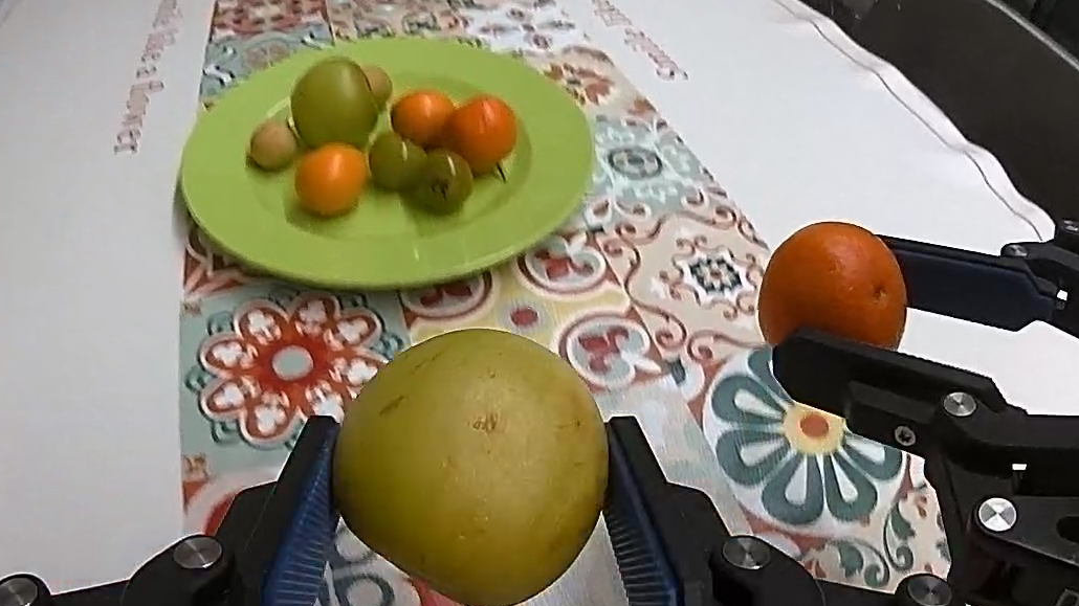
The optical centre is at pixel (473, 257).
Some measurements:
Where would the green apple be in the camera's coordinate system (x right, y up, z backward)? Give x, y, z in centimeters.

(-7.2, 8.5, -31.8)

